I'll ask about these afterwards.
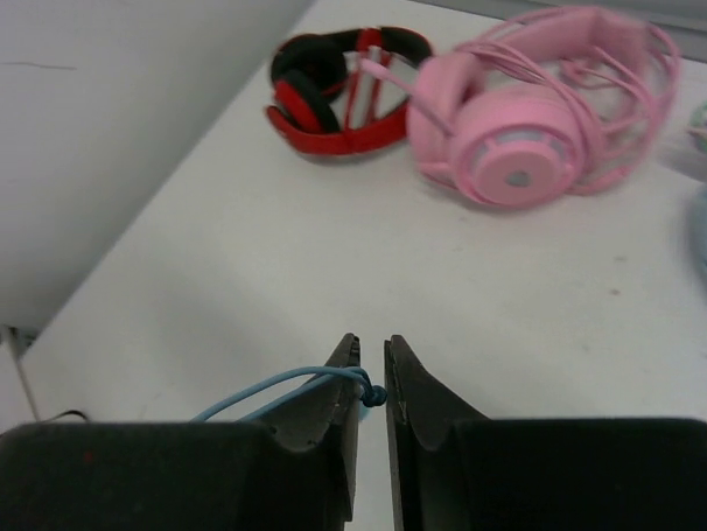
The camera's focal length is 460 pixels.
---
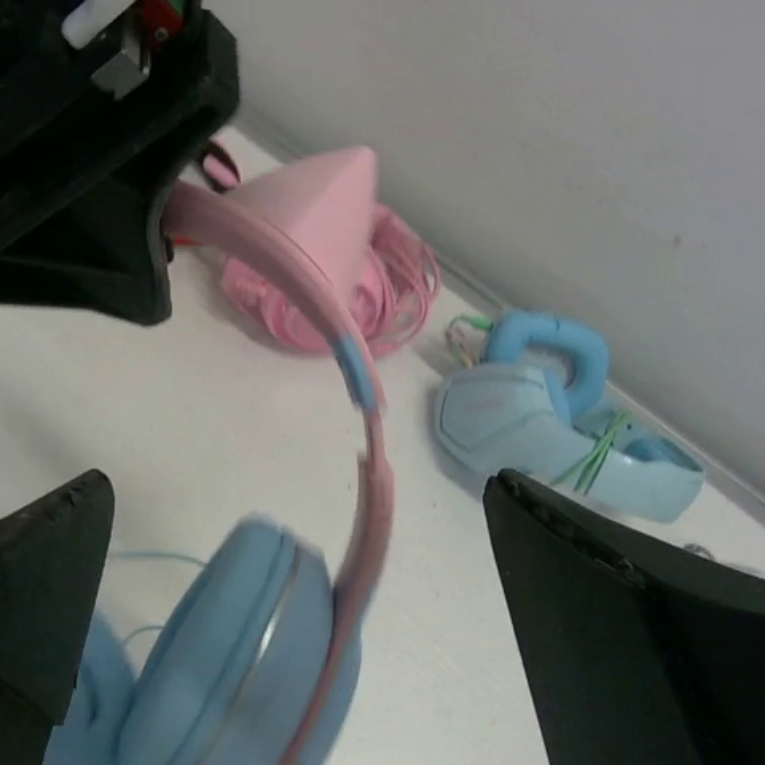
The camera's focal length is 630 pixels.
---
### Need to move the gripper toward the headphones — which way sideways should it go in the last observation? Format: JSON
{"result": "left"}

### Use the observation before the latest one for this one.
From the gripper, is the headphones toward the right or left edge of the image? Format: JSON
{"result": "right"}

